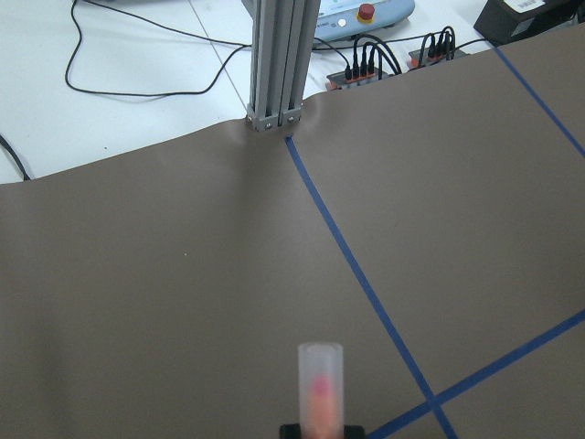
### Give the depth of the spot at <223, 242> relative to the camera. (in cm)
48.2cm

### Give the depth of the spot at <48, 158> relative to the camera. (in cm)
62.6cm

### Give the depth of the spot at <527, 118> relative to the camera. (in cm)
62.8cm

